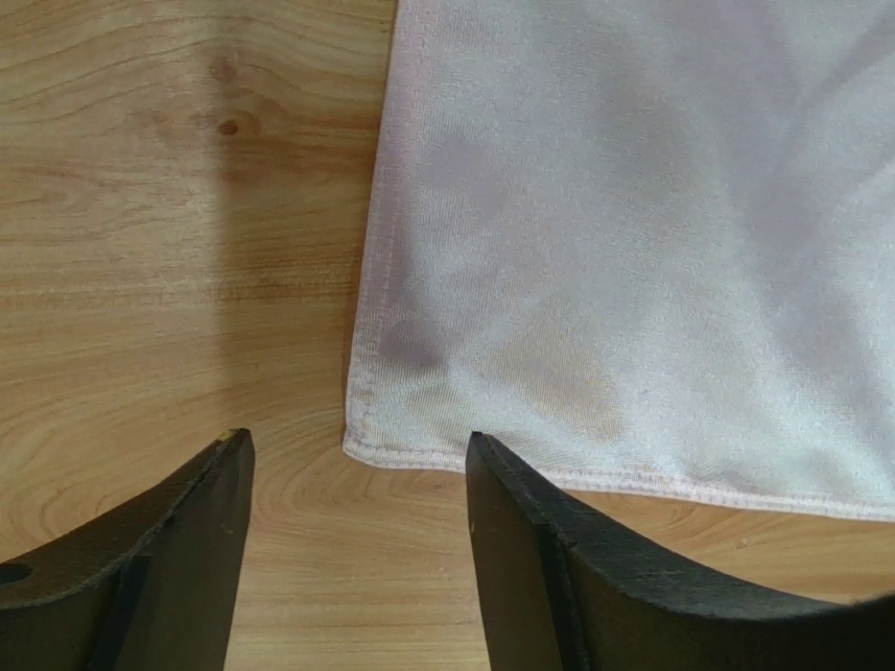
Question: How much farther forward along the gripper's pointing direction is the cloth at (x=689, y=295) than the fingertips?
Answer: 4.0 centimeters

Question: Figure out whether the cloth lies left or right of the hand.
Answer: right

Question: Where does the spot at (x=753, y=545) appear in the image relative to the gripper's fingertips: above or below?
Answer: below

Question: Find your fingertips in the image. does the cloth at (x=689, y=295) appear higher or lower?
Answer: higher

